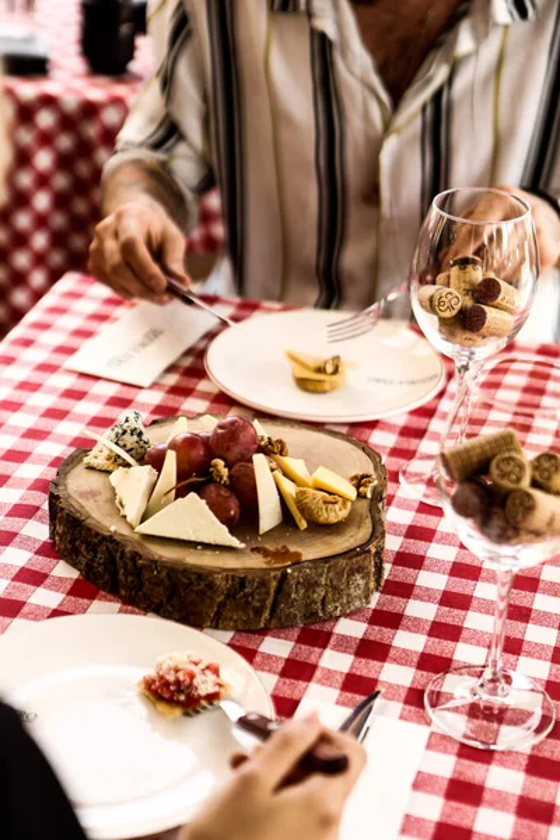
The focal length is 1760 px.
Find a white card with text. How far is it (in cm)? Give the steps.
Pixel: (142, 343)
Edge pixels: (66, 368), (210, 315)
Size in pixels = √((210 − 66)² + (368 − 315)²) = 153 px
Actual size ≈ 13.7 cm
Depth = focal length × actual size ÷ size in pixels = 1760 × 13.7 ÷ 153 = 157.6 cm
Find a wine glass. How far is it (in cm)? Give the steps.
Pixel: (471, 294)
Edge pixels: (429, 501), (490, 191)
Size in pixels = √((490 − 429)² + (501 − 191)²) = 316 px
Actual size ≈ 23.1 cm
Depth = focal length × actual size ÷ size in pixels = 1760 × 23.1 ÷ 316 = 128.7 cm
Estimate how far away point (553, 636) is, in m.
1.197
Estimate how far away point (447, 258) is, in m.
1.276
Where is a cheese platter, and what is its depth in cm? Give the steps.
Pixel: (226, 518)
Edge pixels: (49, 504), (382, 532)
Size in pixels = √((382 − 49)² + (532 − 504)²) = 334 px
Actual size ≈ 23.2 cm
Depth = focal length × actual size ÷ size in pixels = 1760 × 23.2 ÷ 334 = 122.3 cm
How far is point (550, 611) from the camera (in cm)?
122.3
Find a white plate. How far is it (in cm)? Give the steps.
Pixel: (304, 332)
Edge pixels: (206, 360), (444, 377)
Size in pixels = √((444 − 206)² + (377 − 360)²) = 239 px
Actual size ≈ 20.6 cm
Depth = focal length × actual size ÷ size in pixels = 1760 × 20.6 ÷ 239 = 151.7 cm
